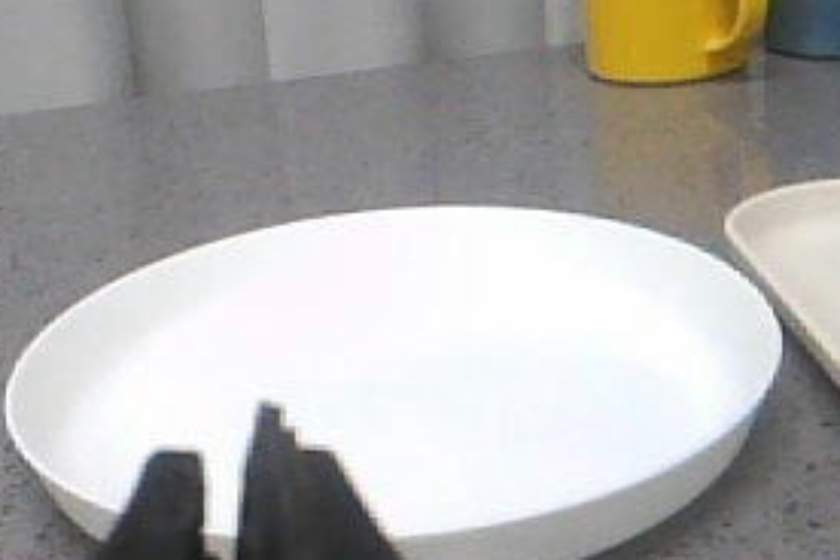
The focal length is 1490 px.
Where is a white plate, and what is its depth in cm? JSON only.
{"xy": [528, 381], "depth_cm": 37.6}
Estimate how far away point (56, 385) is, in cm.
38.0
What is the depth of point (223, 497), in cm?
34.2
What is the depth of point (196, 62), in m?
0.724
